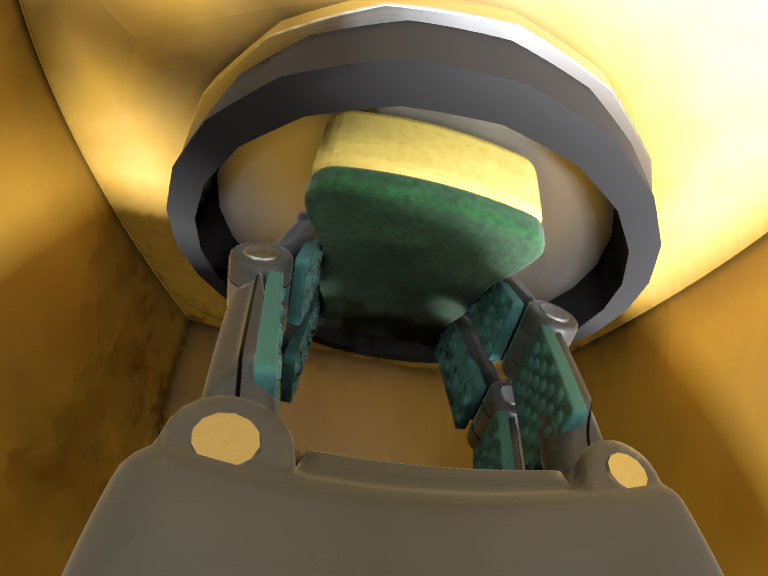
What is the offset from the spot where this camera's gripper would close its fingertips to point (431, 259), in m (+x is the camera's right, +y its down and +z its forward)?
(0.011, -0.016, -0.027)

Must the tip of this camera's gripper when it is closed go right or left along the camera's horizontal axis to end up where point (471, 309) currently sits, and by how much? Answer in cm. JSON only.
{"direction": "right", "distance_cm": 2.8}

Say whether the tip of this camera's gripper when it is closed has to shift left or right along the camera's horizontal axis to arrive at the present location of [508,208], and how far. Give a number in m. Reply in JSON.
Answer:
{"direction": "right", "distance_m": 0.028}

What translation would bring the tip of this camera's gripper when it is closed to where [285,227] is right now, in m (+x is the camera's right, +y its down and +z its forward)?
(-0.047, -0.036, 0.030)

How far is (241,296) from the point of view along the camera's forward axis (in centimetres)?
7.4

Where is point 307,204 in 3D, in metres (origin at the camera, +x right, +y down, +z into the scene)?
(-0.019, -0.020, 0.086)

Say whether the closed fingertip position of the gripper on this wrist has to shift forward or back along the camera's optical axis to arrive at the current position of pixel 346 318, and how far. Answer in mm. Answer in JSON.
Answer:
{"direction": "forward", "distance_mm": 21}

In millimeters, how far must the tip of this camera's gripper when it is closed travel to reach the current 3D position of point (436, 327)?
25

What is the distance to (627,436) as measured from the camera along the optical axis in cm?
20.4

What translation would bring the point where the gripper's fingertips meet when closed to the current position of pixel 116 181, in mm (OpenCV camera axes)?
(-153, -68, 33)

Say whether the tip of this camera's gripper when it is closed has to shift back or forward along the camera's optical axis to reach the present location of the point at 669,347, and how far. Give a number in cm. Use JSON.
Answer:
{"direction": "forward", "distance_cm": 5.9}

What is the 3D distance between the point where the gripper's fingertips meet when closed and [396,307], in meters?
0.005

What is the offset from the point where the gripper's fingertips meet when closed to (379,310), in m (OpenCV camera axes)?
(-0.004, 0.000, 0.010)

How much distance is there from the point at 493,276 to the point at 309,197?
2.22 inches

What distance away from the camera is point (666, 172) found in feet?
0.37

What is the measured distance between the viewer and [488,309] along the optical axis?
0.11m

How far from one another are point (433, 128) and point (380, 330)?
0.09 m

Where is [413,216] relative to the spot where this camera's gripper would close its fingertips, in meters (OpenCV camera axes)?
(0.005, -0.025, -0.043)

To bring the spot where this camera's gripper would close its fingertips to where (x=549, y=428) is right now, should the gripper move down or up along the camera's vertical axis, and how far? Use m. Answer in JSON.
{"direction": "down", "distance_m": 0.019}

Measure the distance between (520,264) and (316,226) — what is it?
0.183 ft
